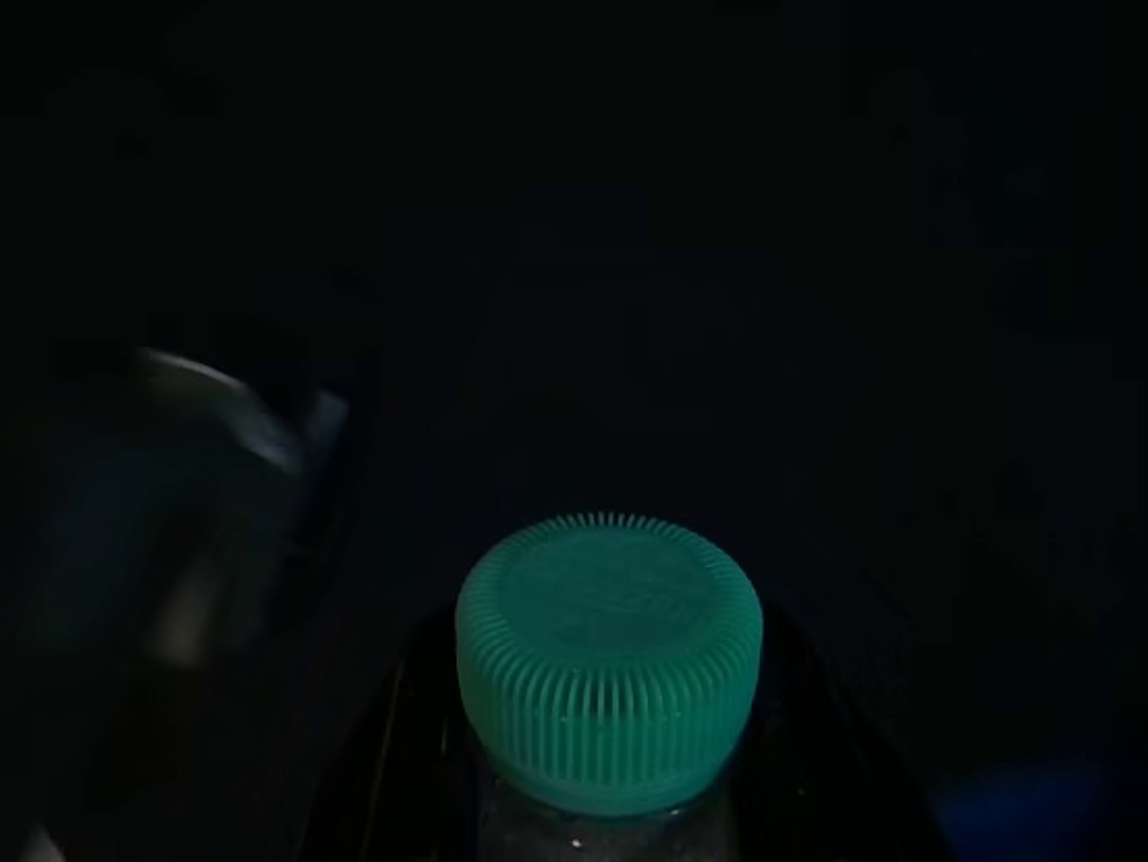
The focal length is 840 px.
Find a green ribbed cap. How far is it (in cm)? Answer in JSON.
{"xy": [609, 630], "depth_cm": 7.2}
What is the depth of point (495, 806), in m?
0.08
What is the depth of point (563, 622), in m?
0.07
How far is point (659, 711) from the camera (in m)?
0.07
